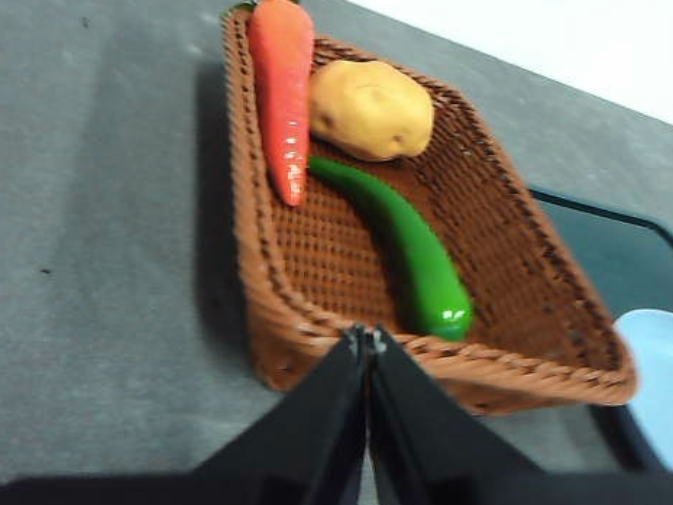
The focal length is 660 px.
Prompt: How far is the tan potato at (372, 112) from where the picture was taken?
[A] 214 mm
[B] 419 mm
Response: [B]

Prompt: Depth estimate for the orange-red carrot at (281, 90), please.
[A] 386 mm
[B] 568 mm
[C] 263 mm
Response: [A]

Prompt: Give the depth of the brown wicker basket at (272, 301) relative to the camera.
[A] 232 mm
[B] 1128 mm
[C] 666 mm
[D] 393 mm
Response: [A]

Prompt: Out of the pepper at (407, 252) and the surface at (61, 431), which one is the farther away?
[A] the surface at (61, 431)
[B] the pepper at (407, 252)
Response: [B]

